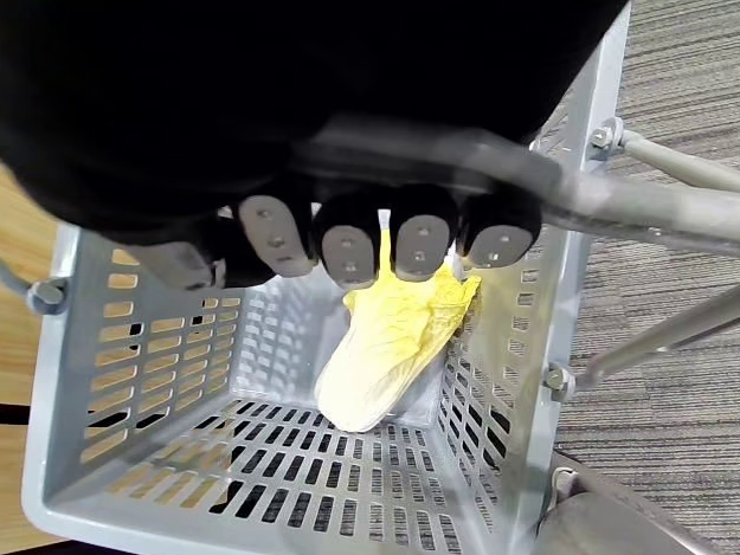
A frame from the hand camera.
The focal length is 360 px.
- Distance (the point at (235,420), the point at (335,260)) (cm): 25.7
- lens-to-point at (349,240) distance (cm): 8.2
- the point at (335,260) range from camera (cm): 8.8
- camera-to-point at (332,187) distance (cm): 7.8
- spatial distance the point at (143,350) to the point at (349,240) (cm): 20.9
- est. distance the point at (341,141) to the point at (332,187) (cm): 1.7
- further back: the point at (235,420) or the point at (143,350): point at (235,420)
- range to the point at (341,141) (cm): 6.3
